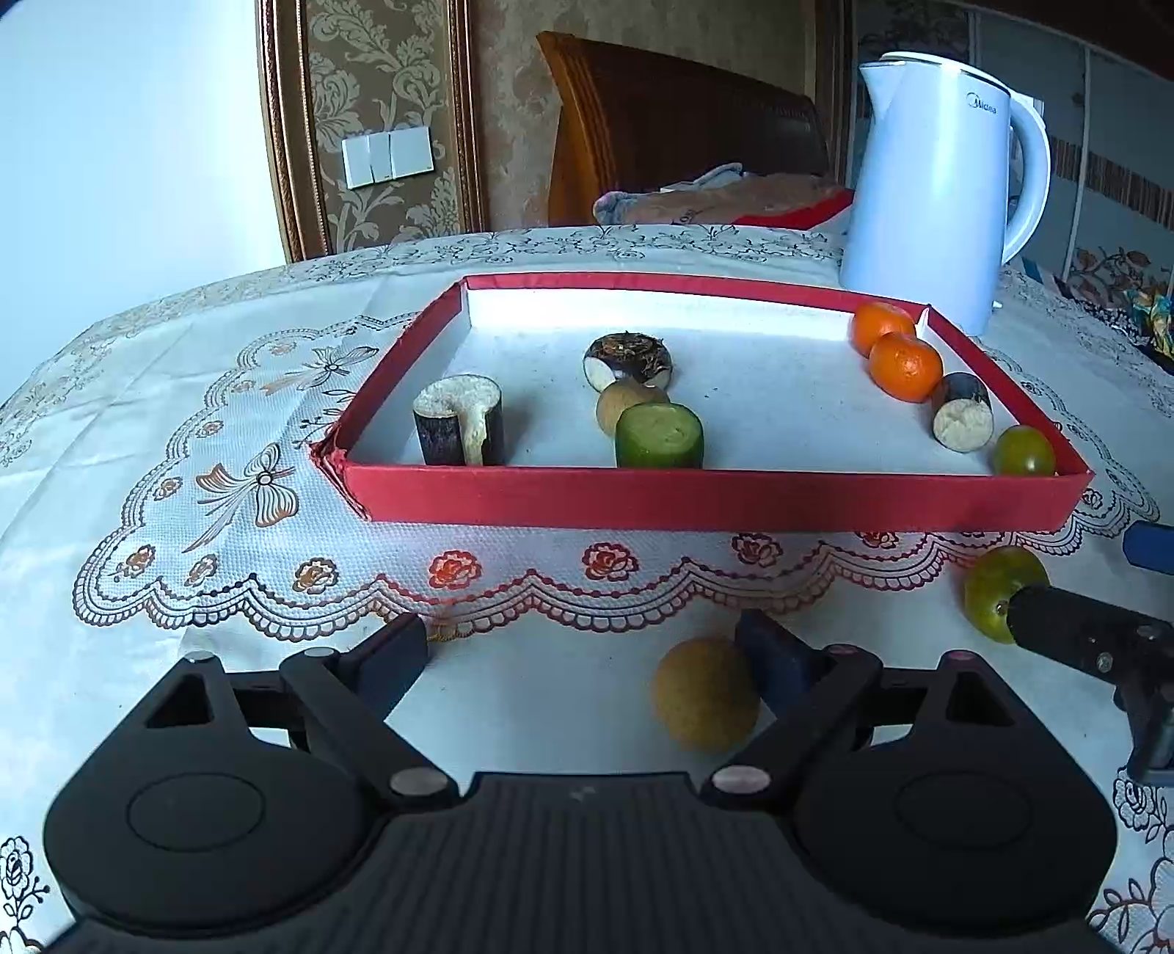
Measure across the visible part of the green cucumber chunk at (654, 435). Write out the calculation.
True span: about 3.1 cm
Edge pixels: (615, 435), (703, 435)
Apparent span = 703 - 615 = 88 px
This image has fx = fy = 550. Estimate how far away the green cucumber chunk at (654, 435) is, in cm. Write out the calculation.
Distance = focal length * true span / apparent span = 550 * 3.1 / 88 = 19.4 cm
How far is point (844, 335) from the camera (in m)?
0.317
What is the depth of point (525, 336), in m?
0.323
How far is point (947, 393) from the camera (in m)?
0.224
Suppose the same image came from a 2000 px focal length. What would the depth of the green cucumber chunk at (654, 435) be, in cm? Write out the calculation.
Distance = focal length * true span / apparent span = 2000 * 3.1 / 88 = 70.5 cm
